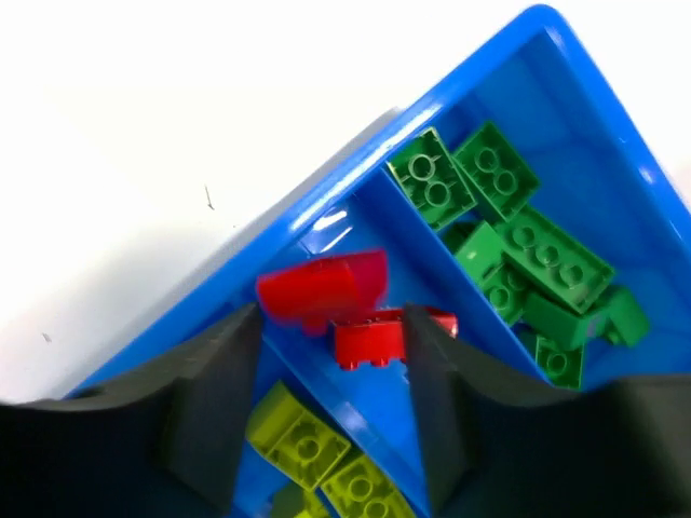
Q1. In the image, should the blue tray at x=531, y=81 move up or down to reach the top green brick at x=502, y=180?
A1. down

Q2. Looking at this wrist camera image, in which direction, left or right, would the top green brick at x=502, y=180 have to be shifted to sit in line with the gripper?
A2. left

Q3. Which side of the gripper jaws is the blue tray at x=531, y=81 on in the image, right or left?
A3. right

